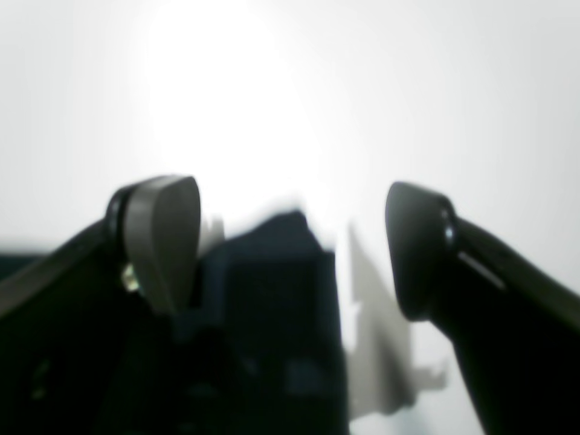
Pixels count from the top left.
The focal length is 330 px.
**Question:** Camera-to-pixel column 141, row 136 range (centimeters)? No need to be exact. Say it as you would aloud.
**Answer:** sixteen centimetres

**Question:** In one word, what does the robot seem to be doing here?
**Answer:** Grasping

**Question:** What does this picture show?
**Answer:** A blurry close-up shows two dark gripper fingers on either side of a dark, cloth-like item against a bright white surface.

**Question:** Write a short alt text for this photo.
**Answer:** Blurry wrist-camera view of an open gripper over dark, fabric-like material on a white background.

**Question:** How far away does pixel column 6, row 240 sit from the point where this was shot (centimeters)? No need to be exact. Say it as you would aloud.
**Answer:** fifteen centimetres

